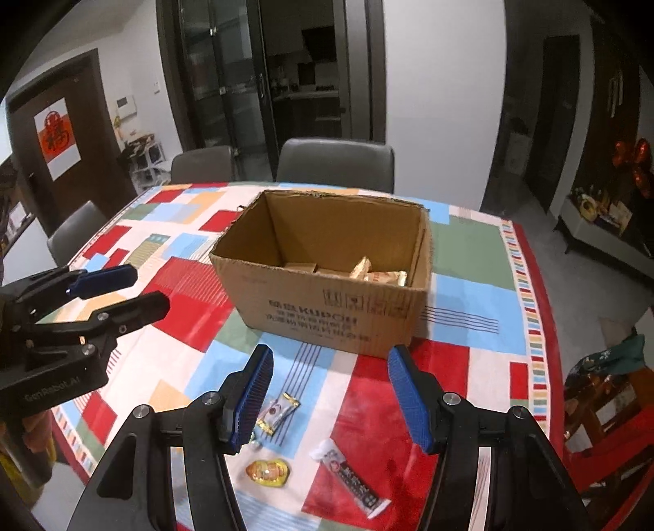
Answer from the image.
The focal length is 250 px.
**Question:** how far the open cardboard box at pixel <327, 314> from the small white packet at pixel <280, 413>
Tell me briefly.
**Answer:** That's roughly 13.5 centimetres.

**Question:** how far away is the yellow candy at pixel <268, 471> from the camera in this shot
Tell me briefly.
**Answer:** Roughly 21.3 centimetres.

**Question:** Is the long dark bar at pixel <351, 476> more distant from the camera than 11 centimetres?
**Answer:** yes

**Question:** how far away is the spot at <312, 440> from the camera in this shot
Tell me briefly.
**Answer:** It's about 25.4 centimetres away.

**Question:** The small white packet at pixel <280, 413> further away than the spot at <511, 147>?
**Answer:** no

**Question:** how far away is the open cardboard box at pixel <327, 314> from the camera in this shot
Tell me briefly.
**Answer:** Roughly 26.9 centimetres from the viewpoint.

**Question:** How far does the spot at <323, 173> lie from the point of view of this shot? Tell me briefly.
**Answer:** 70.6 centimetres from the camera.

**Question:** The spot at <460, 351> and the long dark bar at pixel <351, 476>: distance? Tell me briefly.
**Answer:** ~22.3 centimetres

